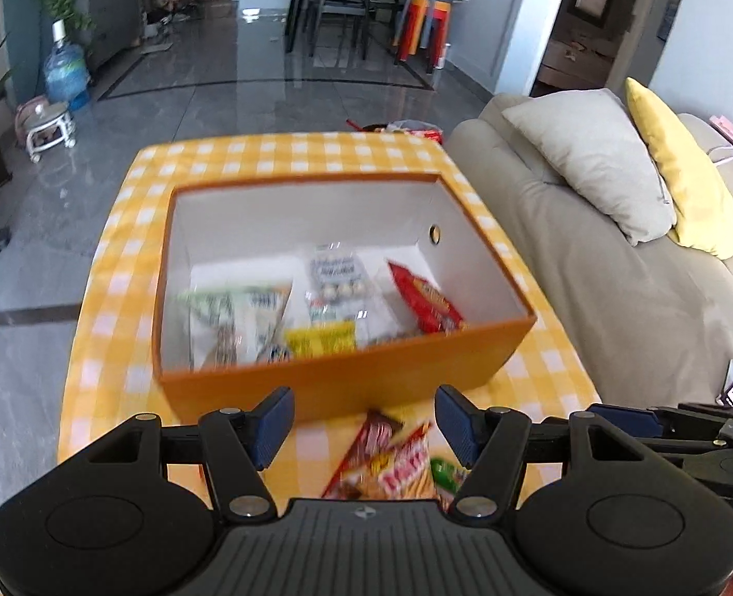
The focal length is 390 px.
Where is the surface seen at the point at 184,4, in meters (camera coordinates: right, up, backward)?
(-2.379, 3.861, -3.568)

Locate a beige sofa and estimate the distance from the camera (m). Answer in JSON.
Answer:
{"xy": [621, 308], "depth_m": 0.535}

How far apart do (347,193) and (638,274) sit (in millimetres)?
527

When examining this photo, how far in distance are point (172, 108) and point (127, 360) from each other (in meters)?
1.801

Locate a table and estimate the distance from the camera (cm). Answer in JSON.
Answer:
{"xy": [114, 287], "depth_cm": 38.4}

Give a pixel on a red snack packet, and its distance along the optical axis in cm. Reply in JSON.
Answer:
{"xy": [427, 300], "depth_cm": 38.2}

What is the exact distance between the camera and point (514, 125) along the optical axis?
2.421 ft

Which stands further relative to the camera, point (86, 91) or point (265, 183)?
point (86, 91)

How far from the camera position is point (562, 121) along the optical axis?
0.676 metres

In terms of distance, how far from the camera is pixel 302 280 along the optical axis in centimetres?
43.6

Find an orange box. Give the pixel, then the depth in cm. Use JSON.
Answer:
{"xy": [342, 375], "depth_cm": 26.9}

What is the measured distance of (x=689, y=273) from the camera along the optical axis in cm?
59.5

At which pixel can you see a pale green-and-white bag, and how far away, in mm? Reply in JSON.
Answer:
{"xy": [233, 318], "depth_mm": 304}

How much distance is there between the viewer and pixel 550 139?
2.242 ft

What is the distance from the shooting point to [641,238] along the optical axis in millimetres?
605

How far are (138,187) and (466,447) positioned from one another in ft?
1.969

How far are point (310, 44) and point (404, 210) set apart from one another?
2785 millimetres

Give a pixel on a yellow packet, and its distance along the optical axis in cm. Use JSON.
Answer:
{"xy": [321, 339], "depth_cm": 35.0}

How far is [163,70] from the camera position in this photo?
6.620 ft

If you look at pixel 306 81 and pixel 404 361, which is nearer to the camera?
pixel 404 361

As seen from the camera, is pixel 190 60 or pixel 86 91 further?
pixel 190 60

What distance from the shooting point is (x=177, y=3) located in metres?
3.401

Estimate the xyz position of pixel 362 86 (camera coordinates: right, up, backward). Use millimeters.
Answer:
(-20, 1251, -2056)
